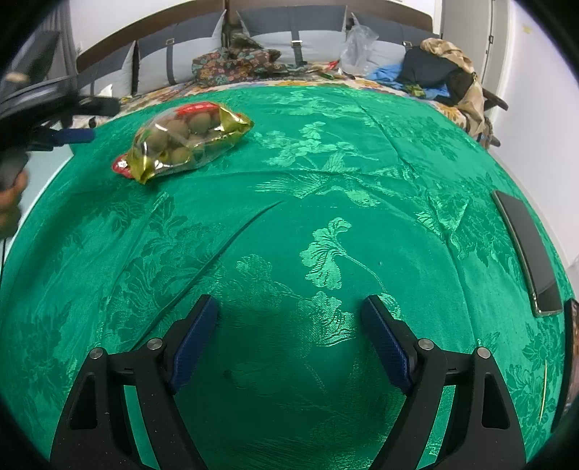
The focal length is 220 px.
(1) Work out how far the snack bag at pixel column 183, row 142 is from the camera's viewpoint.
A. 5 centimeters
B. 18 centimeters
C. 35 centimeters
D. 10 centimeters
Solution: B.
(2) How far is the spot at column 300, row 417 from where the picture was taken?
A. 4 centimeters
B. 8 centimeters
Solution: B.
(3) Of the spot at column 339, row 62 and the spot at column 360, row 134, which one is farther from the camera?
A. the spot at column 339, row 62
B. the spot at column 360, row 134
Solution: A.
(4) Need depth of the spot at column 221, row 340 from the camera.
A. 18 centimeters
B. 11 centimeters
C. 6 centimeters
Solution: B.
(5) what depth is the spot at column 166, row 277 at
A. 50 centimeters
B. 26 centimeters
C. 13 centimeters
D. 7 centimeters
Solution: C.
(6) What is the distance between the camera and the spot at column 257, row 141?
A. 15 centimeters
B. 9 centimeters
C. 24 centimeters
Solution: C.
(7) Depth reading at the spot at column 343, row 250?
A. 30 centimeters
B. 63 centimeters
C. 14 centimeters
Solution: C.
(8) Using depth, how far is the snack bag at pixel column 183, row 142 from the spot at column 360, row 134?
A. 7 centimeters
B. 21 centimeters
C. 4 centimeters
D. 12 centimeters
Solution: B.
